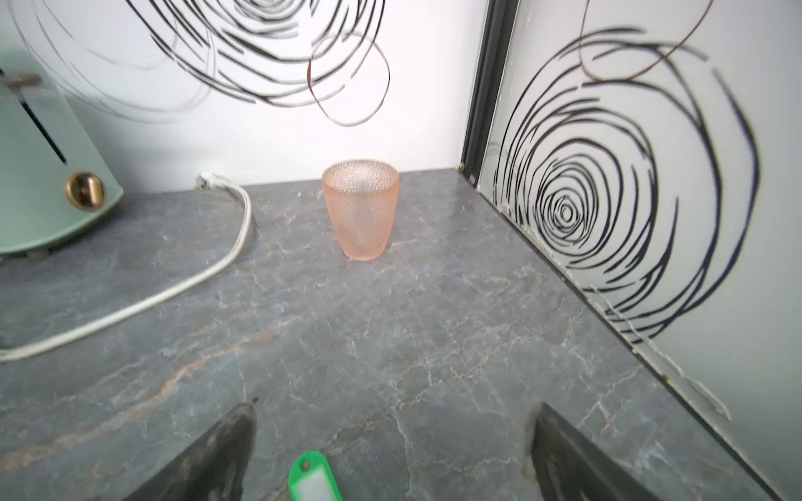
**Question:** Looking at this frame, how far are the fingertips from the green-tagged key located at (315, 476)? Give it in inches.
**Answer:** 4.0 inches

